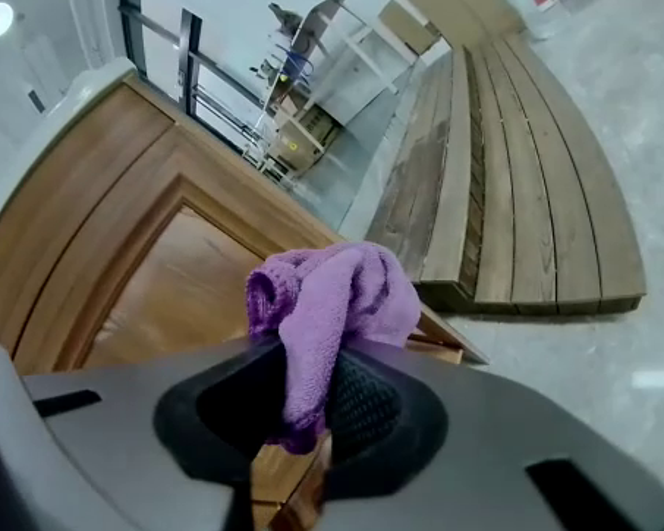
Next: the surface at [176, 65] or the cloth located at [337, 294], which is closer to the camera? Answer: The closer one is the cloth located at [337, 294].
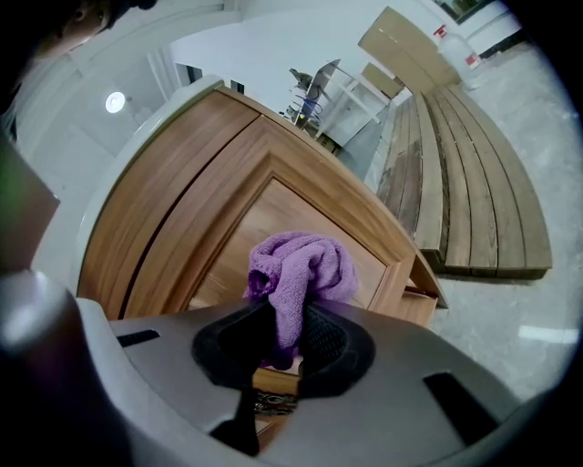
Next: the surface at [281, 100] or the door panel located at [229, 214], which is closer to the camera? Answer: The closer one is the door panel located at [229, 214].
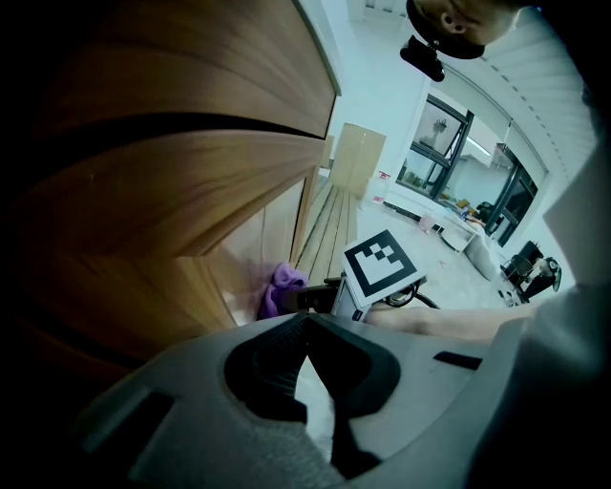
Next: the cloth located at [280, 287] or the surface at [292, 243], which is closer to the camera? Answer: The closer one is the cloth located at [280, 287].
